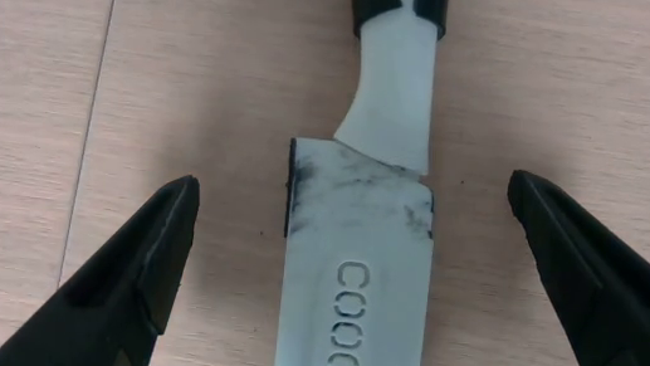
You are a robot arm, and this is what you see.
By my estimate, the blade at column 362, row 266 is 0.124 metres from the camera.
Measured from the camera, the point at column 644, row 331 is 0.071 metres away.
The camera is separated from the point at column 451, row 191 by 0.146 metres.
From the viewpoint of this photo, the point at column 191, row 106 is 0.155 metres away.
Relative to the camera, the point at column 219, row 209 sits at a depth of 0.149 metres.
In this image, the depth of the point at column 485, row 141 is roughly 0.149 metres.
